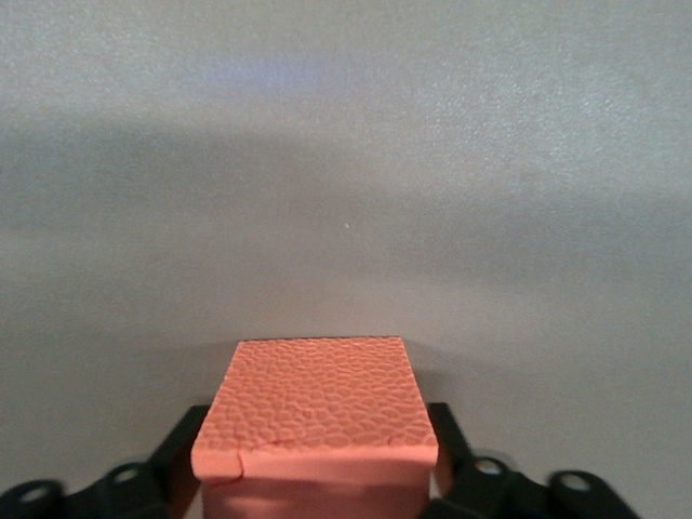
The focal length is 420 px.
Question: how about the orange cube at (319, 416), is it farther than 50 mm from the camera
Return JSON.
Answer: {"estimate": true}

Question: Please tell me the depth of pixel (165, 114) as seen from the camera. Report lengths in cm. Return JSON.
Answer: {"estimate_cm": 13.3}

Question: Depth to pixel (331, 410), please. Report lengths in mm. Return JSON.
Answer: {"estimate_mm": 114}

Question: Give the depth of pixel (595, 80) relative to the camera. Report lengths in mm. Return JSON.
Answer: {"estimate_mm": 135}

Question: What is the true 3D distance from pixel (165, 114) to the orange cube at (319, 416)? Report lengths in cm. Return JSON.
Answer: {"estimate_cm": 10.4}

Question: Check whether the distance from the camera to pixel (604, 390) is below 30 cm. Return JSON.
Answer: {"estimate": true}

